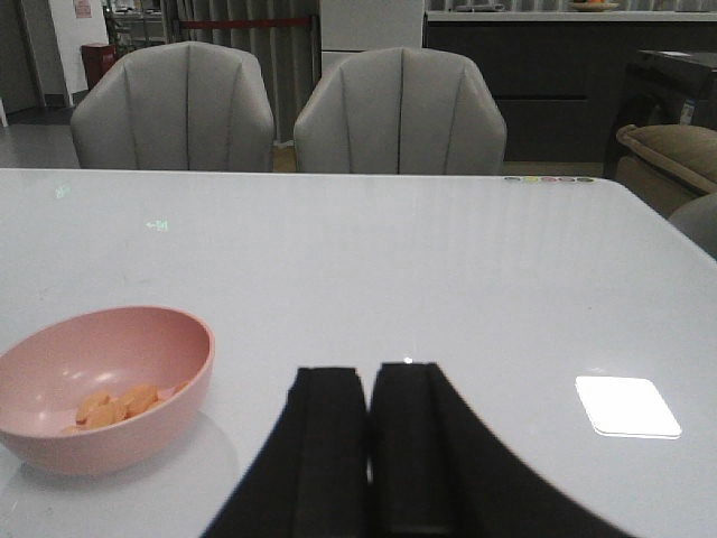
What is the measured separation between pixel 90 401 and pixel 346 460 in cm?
35.0

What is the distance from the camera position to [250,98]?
1274 millimetres

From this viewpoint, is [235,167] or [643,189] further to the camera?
[643,189]

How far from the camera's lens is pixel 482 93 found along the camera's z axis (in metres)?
1.208

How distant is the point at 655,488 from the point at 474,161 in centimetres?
95.8

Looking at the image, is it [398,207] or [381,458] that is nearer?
[381,458]

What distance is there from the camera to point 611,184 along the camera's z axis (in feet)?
2.819

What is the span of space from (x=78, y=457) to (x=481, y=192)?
658mm

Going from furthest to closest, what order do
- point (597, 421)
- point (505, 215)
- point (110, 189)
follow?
point (110, 189) → point (505, 215) → point (597, 421)

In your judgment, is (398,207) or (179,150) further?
(179,150)

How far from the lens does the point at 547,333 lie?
0.479 m

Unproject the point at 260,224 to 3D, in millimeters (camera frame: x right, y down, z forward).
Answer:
(-122, -40, 712)

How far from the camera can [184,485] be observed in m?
0.329

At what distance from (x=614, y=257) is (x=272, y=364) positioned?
0.410 m

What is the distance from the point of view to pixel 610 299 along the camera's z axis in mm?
534

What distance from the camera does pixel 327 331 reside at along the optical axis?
0.482 metres

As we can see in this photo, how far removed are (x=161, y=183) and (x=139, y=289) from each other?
1.197 ft

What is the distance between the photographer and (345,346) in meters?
0.461

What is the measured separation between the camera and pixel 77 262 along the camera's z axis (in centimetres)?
60.8

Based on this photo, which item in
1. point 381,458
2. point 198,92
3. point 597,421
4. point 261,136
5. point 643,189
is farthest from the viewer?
point 643,189

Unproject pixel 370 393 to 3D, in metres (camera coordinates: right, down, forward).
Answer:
(0.011, 0.100, 0.401)

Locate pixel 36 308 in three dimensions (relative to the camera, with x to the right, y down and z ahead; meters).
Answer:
(-0.297, 0.049, 0.519)

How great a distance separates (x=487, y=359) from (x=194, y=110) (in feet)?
3.696
